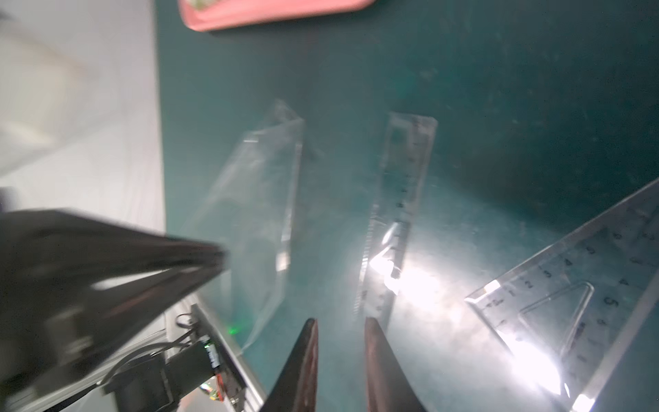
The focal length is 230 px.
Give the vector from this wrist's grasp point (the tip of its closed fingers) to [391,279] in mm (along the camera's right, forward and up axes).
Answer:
(42, 77, -3)

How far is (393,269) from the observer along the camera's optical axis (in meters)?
0.171

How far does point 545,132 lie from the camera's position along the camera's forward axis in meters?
0.110

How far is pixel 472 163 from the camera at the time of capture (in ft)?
0.430

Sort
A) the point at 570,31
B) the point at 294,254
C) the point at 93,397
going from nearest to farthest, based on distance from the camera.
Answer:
the point at 570,31 < the point at 294,254 < the point at 93,397

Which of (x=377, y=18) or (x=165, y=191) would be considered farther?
(x=165, y=191)

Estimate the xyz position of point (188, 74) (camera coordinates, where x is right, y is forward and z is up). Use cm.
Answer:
(-22.3, 35.3, 18.2)

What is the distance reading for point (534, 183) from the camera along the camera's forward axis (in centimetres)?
11.5

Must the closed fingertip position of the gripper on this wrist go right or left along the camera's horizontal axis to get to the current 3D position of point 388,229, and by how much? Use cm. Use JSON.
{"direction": "right", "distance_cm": 3.9}

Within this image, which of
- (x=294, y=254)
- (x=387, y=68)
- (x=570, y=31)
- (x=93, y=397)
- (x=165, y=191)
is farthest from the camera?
(x=165, y=191)

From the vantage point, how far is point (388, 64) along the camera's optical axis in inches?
6.08

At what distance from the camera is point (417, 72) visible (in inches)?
5.67

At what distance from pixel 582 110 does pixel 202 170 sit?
1.353 ft

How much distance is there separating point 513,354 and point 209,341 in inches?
18.13

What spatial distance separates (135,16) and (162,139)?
192 mm

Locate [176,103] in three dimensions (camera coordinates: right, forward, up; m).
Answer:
(-0.273, 0.398, 0.159)

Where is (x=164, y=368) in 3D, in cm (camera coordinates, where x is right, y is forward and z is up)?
(-25.8, 35.0, -23.5)

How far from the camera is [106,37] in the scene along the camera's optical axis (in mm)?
383

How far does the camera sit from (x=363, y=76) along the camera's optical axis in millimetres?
167

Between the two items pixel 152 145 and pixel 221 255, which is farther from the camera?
pixel 152 145

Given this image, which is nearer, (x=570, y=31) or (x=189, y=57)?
(x=570, y=31)

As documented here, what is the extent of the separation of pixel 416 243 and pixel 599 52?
118mm

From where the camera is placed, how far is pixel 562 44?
103 millimetres

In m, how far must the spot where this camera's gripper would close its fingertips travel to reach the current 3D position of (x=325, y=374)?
0.180

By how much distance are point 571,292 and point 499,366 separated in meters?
0.057

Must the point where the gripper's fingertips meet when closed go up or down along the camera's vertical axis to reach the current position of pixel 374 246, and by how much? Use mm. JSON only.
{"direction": "up", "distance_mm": 19}

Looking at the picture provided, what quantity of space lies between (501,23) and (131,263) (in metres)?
0.211
